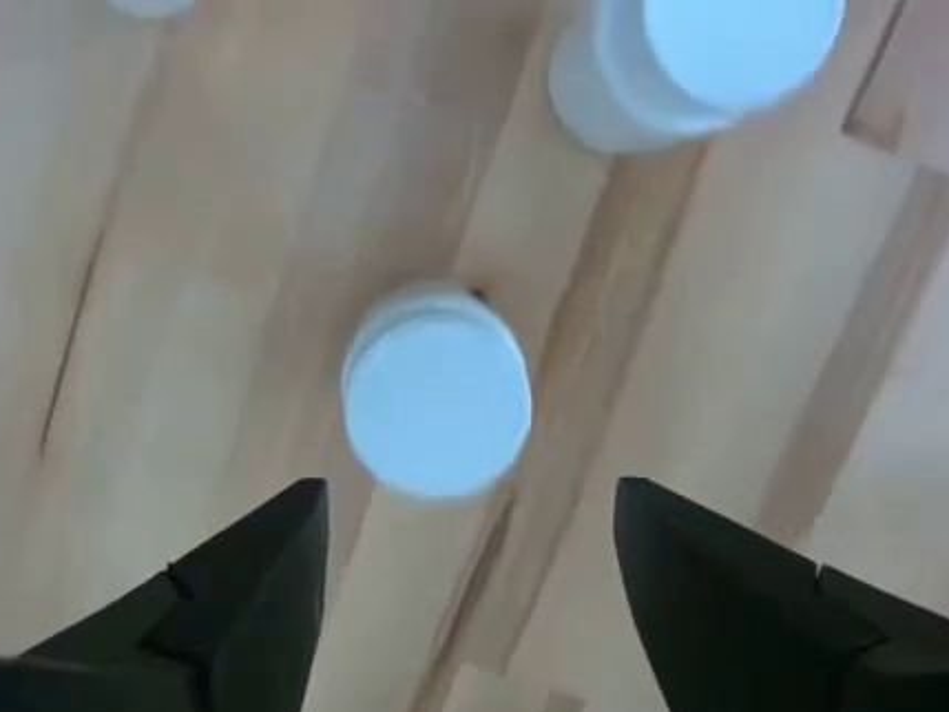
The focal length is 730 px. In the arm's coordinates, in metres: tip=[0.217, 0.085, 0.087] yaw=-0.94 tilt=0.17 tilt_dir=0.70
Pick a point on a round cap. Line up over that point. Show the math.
Round cap: pixel (436, 372)
Going straight down, the gripper lands at: (477, 468)
Offset right in the picture ~ -0.008 m
Offset up in the picture ~ 0.018 m
Picture right, in the arm's axes = (cos(yaw), sin(yaw)) = (cos(-0.94), sin(-0.94)) = (0.590, -0.808)
Picture up, in the arm's axes = (-sin(yaw), cos(yaw)) = (0.808, 0.590)
Move = offset right * picture right + offset up * picture up = -0.008 * (0.590, -0.808) + 0.018 * (0.808, 0.590) = (0.010, 0.017) m
New position = tip + move = (0.217, 0.085) + (0.010, 0.017) = (0.227, 0.102) m
Distance to move = sqrt(0.010**2 + 0.017**2) = 0.01972 m
Lined up to begin with (within 0.02 m)? 0.01972 < 0.02, so yes
